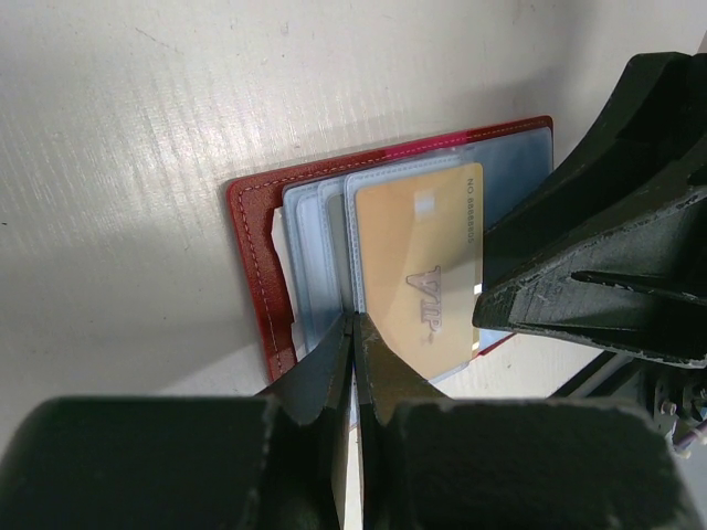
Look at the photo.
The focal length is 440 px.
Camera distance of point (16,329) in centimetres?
10.3 cm
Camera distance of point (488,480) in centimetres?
3.0 cm
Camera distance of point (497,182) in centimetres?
18.5 cm
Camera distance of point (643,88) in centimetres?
16.3 cm
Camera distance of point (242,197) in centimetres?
12.8 cm
